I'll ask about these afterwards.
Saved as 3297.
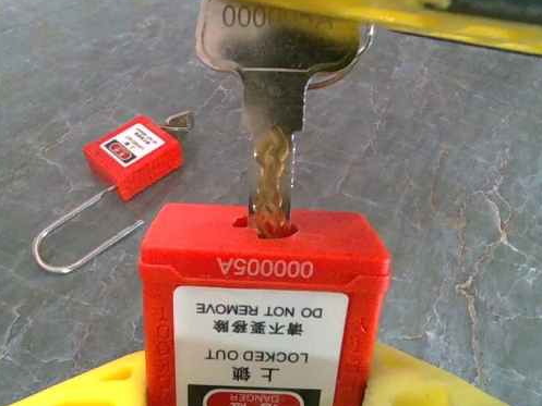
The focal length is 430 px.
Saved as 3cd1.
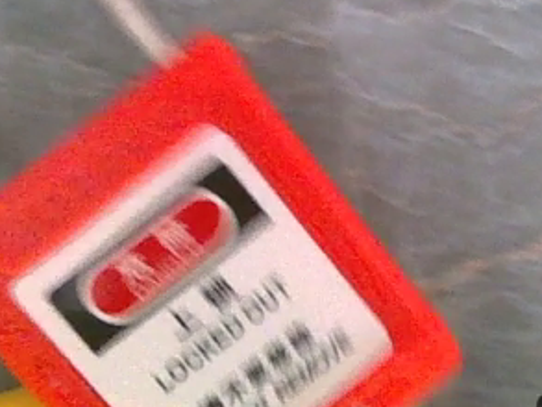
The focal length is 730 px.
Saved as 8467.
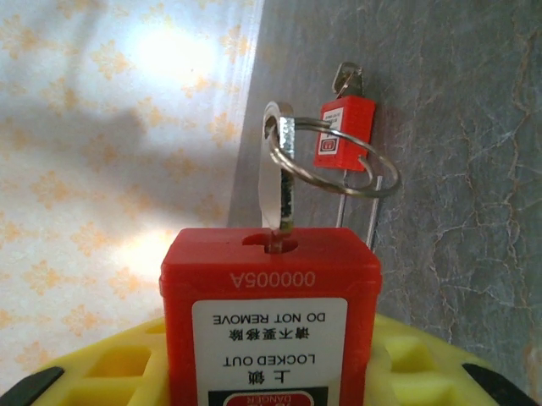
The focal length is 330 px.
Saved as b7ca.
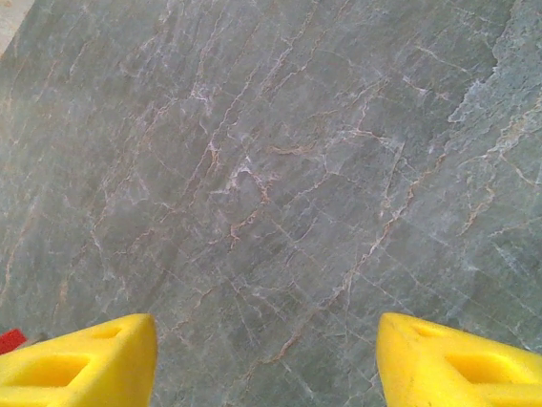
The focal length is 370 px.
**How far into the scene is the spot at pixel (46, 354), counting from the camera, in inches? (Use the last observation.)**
approx. 2.8 inches

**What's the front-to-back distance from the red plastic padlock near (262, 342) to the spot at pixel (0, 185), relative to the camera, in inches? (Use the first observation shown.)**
approx. 7.3 inches

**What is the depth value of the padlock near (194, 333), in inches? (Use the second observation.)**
approx. 3.0 inches

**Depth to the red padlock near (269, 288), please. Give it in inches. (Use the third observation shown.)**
approx. 2.2 inches

